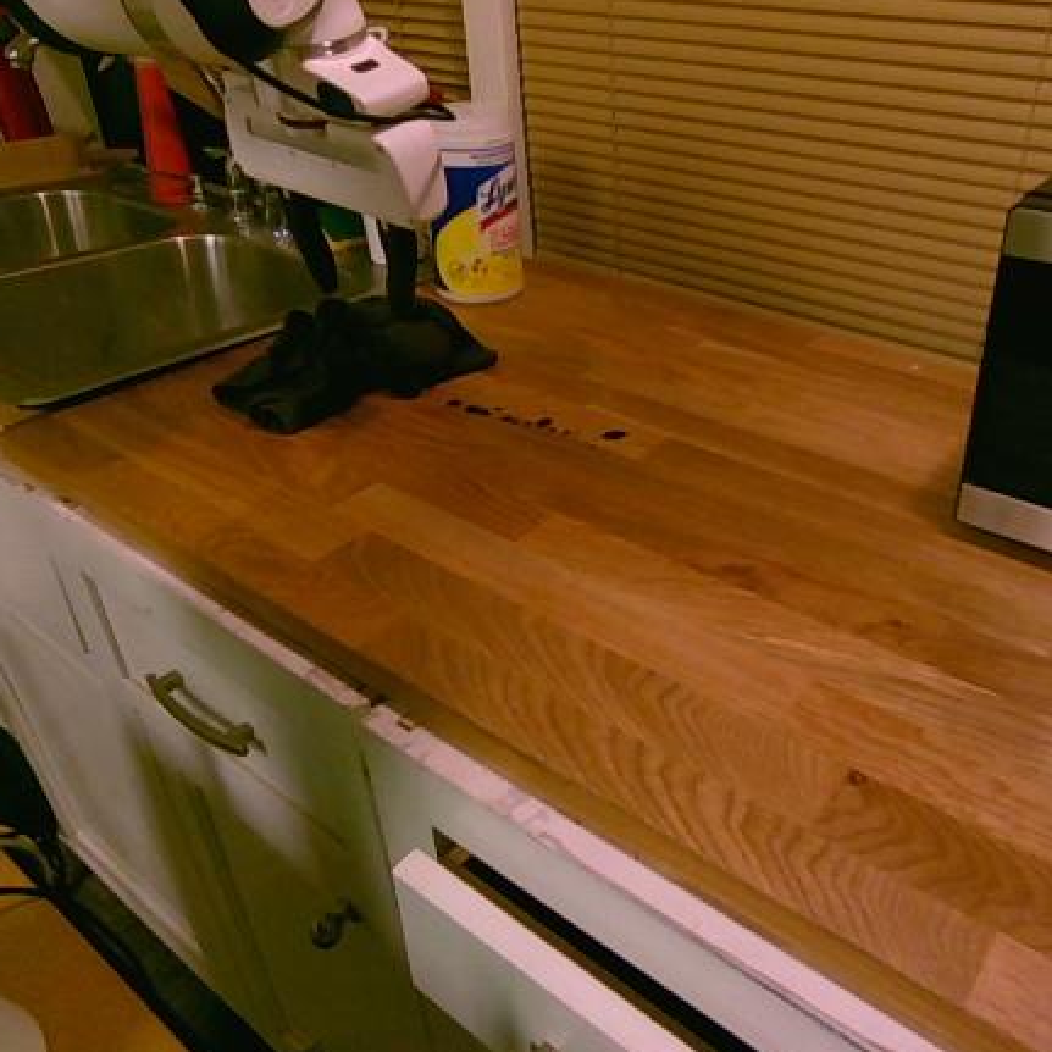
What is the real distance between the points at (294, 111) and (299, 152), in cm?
5.9
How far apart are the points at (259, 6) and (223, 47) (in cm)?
3.2
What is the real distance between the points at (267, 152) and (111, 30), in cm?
17.6
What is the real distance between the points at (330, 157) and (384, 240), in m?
0.07
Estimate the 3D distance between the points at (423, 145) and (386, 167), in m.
0.03
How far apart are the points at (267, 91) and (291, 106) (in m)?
0.02
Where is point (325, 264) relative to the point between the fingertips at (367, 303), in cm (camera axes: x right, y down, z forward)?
-3.4, -3.3, -0.1
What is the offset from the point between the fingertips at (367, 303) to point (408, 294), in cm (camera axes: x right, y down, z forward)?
4.4, -0.1, -3.5
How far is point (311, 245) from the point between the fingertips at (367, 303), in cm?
6.3
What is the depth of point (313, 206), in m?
0.78
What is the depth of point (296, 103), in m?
0.66
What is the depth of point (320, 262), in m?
0.80
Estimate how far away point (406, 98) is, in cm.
65.8
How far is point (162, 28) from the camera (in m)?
0.55
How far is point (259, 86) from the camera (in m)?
0.66
